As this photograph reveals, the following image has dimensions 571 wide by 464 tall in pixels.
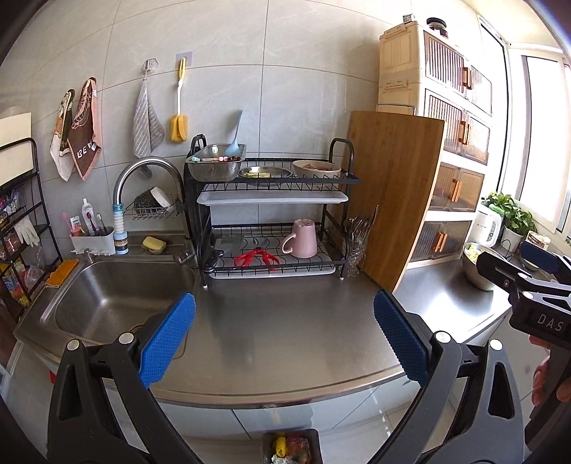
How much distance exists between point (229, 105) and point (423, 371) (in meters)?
0.72

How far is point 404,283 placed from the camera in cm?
61.6

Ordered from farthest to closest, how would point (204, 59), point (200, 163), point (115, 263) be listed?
point (115, 263) > point (204, 59) > point (200, 163)

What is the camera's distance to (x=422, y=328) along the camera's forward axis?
71 mm

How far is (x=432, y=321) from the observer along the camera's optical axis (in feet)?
1.53

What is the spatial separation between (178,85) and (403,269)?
2.767 ft

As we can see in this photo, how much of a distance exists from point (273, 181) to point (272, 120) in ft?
0.97

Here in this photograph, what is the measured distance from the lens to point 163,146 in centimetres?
60.3

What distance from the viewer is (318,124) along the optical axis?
2.141 ft

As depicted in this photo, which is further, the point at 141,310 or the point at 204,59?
the point at 141,310

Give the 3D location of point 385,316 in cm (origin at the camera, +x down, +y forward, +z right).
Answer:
(4.2, 9.4, 4.9)

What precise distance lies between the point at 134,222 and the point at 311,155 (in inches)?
27.83

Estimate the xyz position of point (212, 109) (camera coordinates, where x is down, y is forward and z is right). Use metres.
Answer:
(-0.373, 0.580, -0.227)

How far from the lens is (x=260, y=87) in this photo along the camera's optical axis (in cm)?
57.2

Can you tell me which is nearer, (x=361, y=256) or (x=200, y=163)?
(x=200, y=163)

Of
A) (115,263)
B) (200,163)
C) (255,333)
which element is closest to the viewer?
(200,163)

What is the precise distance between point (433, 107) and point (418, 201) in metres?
0.28

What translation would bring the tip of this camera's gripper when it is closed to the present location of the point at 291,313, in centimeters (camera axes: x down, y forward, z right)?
(17.0, 37.9, 1.3)

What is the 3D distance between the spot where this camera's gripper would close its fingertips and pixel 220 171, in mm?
324

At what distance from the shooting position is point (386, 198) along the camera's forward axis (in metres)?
0.56

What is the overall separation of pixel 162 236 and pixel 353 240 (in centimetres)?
66.5

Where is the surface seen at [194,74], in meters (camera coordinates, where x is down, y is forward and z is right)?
(-0.482, 0.513, -0.285)

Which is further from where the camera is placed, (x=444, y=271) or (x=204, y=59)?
(x=444, y=271)

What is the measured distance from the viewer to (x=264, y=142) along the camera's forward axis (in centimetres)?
65.9

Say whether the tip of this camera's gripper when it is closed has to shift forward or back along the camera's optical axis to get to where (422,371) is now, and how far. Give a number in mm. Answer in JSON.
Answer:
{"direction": "back", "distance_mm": 74}

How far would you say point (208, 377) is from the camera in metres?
0.34

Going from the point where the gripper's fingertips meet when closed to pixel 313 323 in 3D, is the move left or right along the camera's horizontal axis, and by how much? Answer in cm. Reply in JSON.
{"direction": "right", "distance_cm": 6.4}
